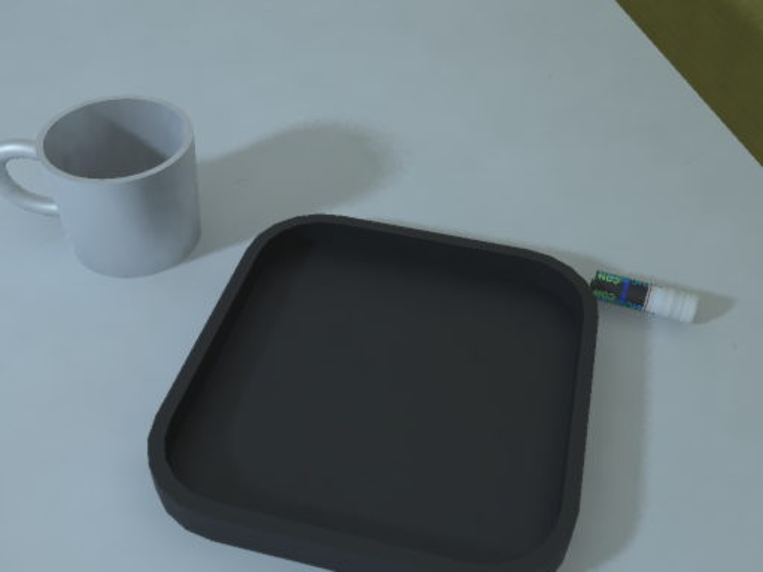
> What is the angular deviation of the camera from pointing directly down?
46°
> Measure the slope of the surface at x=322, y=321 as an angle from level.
0°
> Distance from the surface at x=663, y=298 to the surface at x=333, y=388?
166mm
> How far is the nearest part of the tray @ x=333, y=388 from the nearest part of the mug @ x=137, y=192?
35mm
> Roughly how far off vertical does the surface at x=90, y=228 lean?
4°
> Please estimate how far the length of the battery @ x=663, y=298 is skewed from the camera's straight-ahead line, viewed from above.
71°
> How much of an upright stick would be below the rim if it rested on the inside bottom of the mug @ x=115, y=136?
60mm
